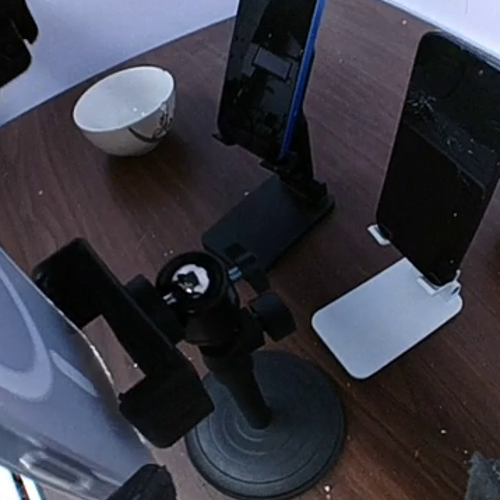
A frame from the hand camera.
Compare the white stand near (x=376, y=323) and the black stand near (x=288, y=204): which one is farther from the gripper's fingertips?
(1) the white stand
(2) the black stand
(2)

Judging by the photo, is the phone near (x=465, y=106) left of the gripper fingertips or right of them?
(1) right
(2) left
(1)

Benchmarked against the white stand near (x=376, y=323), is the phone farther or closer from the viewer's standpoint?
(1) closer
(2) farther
(1)

